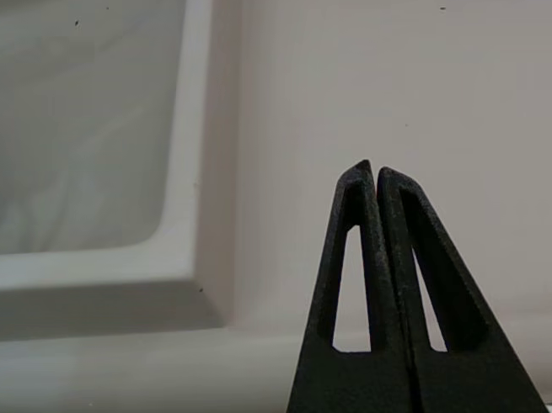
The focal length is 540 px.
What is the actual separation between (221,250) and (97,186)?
0.123 m

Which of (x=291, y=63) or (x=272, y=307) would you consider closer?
(x=272, y=307)

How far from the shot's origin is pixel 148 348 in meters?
0.245

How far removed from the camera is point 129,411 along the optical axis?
241mm

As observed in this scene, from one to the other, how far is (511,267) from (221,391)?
0.145 metres

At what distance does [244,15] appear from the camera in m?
0.355

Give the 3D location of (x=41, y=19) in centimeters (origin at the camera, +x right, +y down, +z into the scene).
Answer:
(-17.9, -14.4, 43.8)

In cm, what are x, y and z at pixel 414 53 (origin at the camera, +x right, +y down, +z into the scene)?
(8.4, -9.3, 32.1)

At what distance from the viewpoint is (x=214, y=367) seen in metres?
0.239

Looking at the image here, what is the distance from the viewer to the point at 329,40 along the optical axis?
0.335 meters

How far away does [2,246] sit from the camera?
1.104 ft

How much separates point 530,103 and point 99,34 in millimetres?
305

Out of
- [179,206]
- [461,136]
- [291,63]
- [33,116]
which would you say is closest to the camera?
[179,206]

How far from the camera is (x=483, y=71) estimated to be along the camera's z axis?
1.008ft

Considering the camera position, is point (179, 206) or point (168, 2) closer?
point (179, 206)

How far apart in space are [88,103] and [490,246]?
276 millimetres

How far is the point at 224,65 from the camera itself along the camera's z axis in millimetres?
298

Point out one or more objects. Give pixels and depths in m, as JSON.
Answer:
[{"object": "sink basin", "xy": [50, 112], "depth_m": 0.387}]
